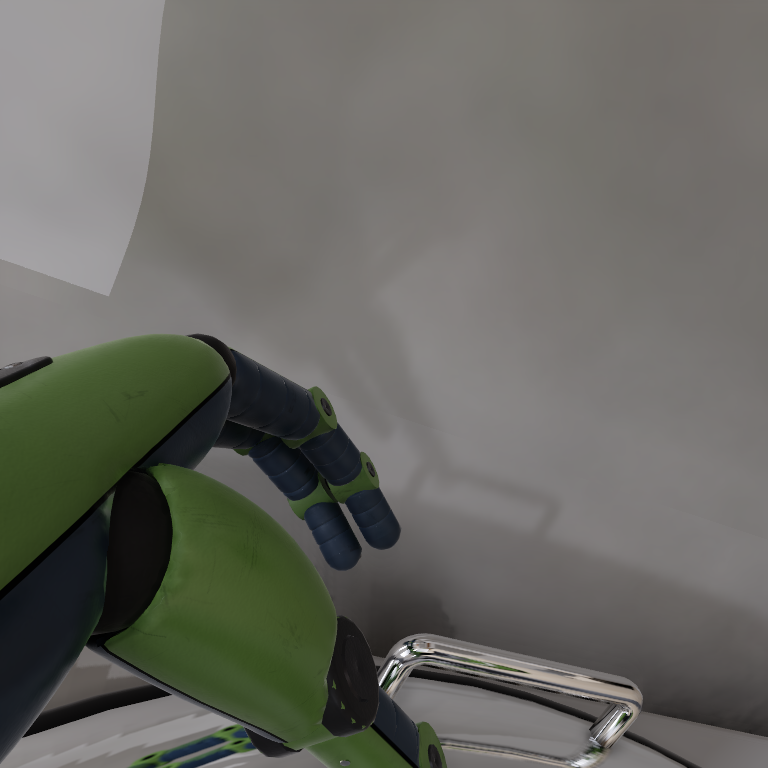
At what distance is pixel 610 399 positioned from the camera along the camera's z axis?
358 millimetres

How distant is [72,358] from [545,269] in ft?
0.898

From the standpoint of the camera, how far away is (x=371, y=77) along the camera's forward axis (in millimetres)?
267

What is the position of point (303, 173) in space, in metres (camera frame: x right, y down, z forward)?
(-0.041, -0.106, 0.281)

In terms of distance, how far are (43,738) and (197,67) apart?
0.871 feet

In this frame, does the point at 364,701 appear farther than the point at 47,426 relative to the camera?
Yes

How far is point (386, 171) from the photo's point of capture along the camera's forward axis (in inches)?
11.22

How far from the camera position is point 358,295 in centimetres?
31.1

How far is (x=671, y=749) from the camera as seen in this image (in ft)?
1.036

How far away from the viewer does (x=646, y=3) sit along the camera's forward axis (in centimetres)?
26.7

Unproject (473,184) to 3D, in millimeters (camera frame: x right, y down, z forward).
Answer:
(47, -105, 293)

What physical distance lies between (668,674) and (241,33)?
0.565 metres

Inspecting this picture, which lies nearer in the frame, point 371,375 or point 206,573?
point 206,573

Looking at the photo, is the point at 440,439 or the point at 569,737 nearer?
the point at 569,737

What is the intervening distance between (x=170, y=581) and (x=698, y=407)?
378mm

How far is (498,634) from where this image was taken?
0.438 m

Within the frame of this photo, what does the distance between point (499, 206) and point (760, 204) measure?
0.498ft

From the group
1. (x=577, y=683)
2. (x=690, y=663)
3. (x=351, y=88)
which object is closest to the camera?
(x=577, y=683)

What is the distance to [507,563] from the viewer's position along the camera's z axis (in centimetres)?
40.7

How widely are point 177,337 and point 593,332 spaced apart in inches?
11.01

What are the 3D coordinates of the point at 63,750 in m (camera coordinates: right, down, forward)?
(-0.086, 0.099, 0.150)

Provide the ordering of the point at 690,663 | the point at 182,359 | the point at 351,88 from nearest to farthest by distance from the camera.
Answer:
1. the point at 182,359
2. the point at 351,88
3. the point at 690,663

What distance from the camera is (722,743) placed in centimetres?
33.7
